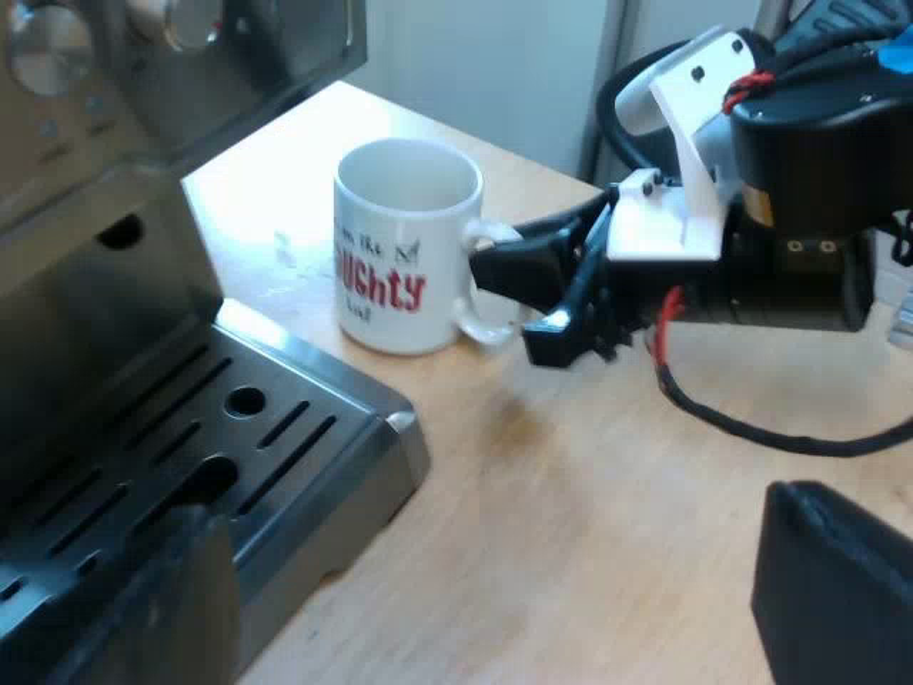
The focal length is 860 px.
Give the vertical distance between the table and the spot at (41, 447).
roughly 6.0 centimetres
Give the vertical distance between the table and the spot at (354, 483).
roughly 5.2 centimetres
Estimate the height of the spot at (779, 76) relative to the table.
roughly 21.1 centimetres
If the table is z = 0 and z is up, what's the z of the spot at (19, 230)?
roughly 23.8 centimetres
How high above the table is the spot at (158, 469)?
roughly 5.6 centimetres
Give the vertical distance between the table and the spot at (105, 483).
roughly 5.7 centimetres
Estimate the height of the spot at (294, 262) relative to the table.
roughly 0.0 centimetres
